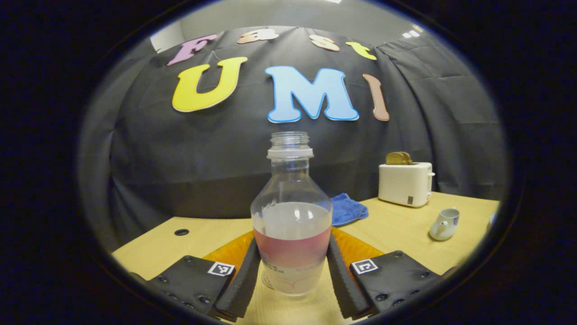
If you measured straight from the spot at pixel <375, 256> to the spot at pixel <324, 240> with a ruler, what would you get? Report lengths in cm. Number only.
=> 4.3
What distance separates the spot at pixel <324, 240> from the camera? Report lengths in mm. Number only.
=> 94
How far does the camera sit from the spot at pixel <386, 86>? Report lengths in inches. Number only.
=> 24.6
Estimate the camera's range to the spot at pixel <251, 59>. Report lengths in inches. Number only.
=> 19.2
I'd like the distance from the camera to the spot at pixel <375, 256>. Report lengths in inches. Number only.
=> 2.7
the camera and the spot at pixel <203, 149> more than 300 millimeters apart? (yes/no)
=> Yes.
